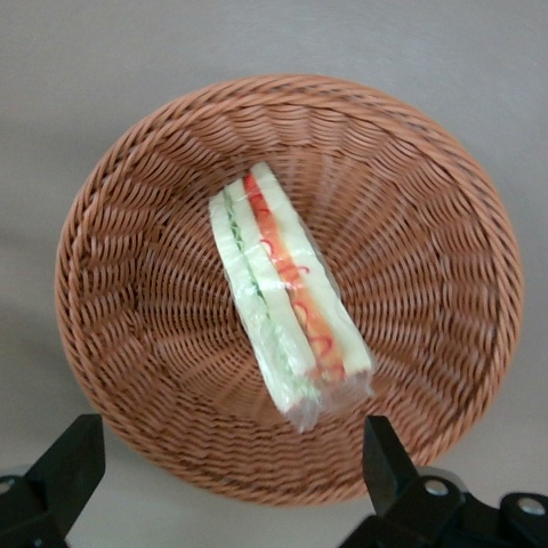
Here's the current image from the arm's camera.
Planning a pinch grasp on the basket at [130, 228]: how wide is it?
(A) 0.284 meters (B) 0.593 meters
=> A
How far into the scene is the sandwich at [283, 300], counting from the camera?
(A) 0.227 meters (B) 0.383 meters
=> A
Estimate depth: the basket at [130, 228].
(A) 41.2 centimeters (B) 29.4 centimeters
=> B
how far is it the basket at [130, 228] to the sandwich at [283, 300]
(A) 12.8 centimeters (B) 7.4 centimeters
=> A
